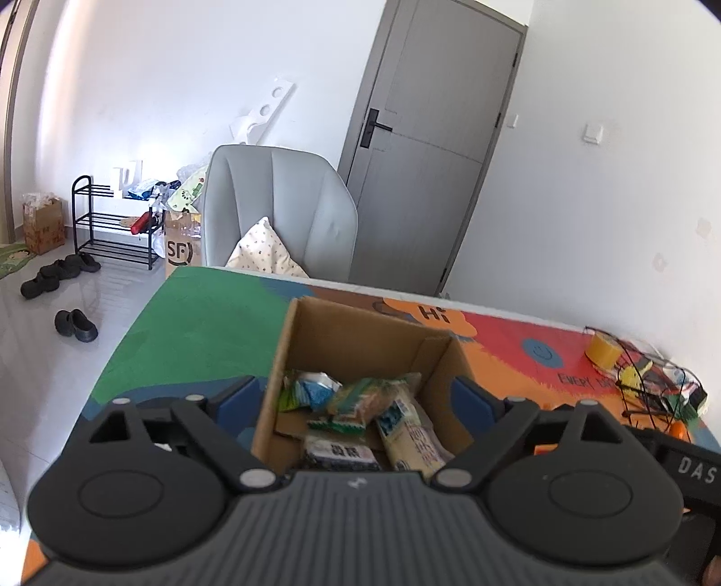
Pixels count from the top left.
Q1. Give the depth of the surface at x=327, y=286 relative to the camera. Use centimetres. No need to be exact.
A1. around 55 centimetres

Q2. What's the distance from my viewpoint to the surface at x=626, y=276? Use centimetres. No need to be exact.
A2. around 85 centimetres

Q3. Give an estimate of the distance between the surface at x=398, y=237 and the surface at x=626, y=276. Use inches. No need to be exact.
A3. around 55 inches

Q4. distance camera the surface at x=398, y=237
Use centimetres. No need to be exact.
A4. around 205 centimetres

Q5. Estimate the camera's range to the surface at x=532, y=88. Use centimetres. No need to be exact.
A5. around 139 centimetres

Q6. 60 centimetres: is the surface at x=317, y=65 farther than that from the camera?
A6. yep

